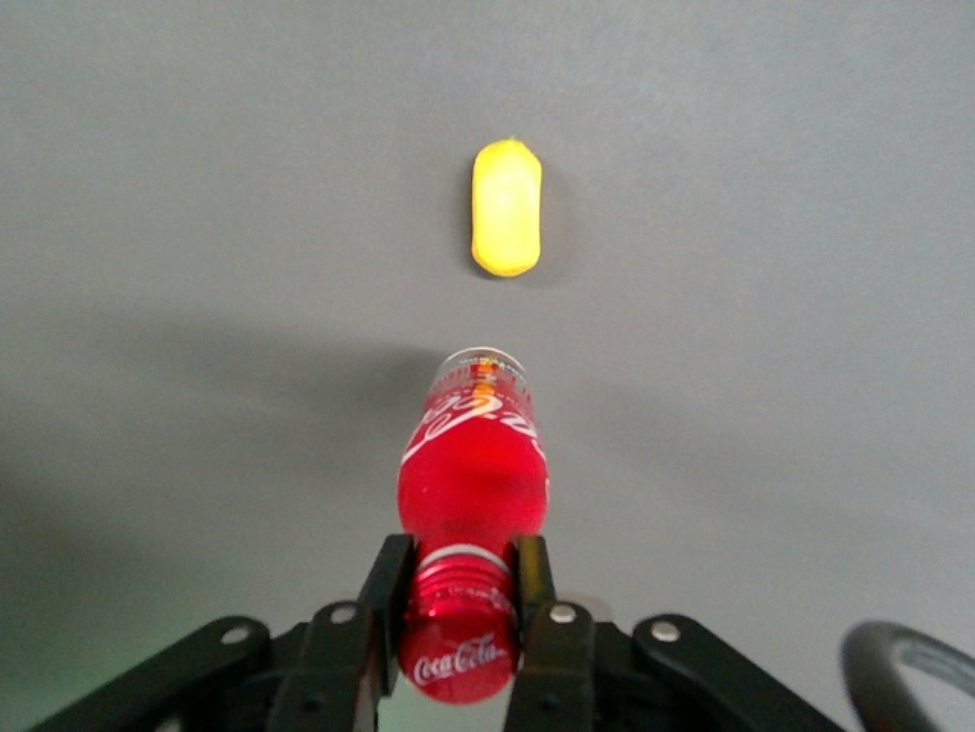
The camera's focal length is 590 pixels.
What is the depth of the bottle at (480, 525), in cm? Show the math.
Real size ≈ 3.8 cm
Edge pixels: (402, 525), (541, 525)
Size in the image = 541 - 402 = 139 px
Depth = focal length * real size / size in the image = 590 * 3.8 / 139 = 16.1 cm
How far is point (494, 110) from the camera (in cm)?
37.3
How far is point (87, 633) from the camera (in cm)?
47.8
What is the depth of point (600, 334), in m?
0.42
